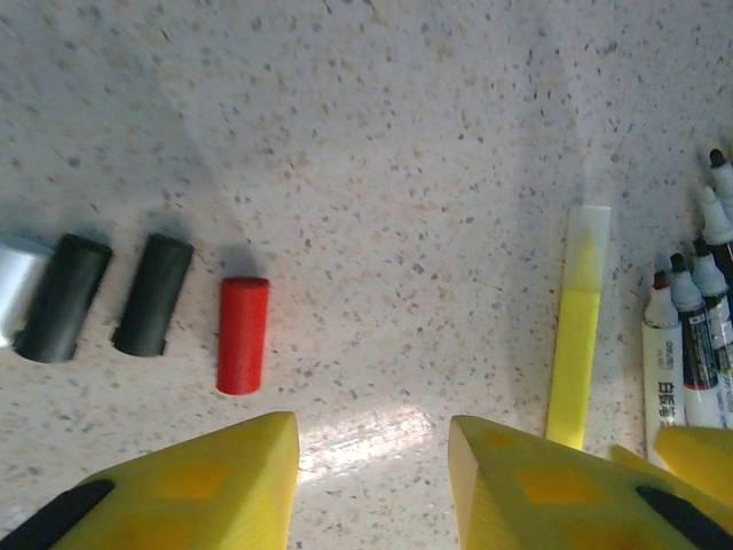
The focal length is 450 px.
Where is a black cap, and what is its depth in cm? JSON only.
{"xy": [139, 337], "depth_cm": 14.0}
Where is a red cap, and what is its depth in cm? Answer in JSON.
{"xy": [243, 314], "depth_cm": 14.5}
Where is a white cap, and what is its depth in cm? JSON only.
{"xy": [24, 257], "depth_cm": 12.5}
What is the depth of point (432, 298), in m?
0.18
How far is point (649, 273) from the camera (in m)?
0.21
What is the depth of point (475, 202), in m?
0.18
